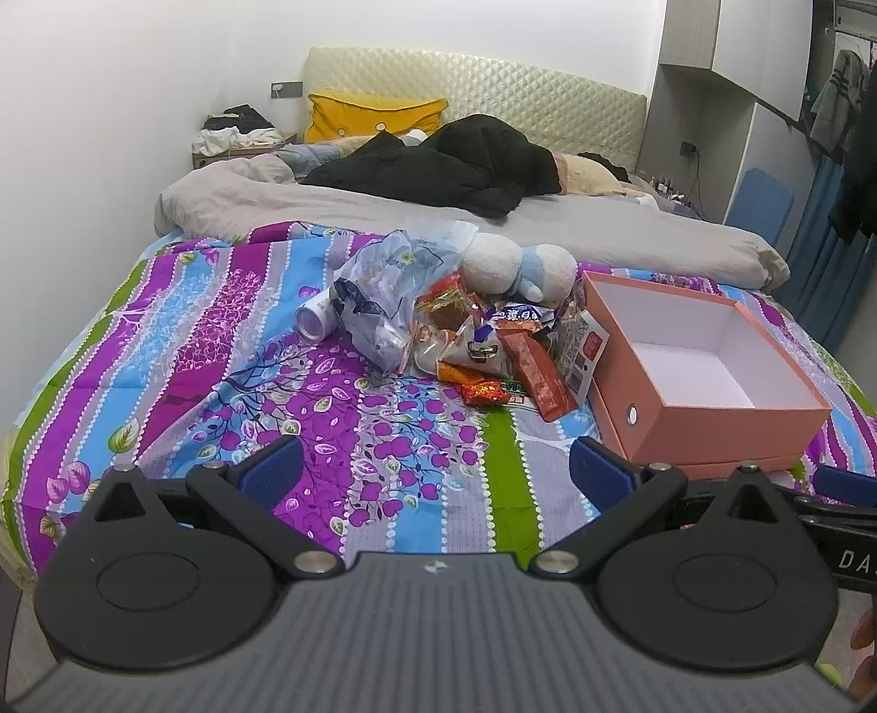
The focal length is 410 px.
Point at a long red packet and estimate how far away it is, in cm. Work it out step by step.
Pixel: (540, 373)
Endpoints: (516, 378), (551, 358)
Size in the image = sqrt((551 - 516)^2 + (378 - 358)^2) = 40 px
Actual size: about 5.5 cm
Distance = focal length * actual size / size in the image = 410 * 5.5 / 40 = 56.4 cm
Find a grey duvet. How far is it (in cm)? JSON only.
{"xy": [340, 209], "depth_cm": 84.9}
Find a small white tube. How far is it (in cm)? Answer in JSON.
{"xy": [315, 321], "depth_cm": 55.3}
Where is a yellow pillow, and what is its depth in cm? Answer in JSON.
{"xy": [373, 113], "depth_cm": 168.7}
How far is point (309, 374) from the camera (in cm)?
50.7
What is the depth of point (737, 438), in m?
0.376
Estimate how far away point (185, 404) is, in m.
0.419
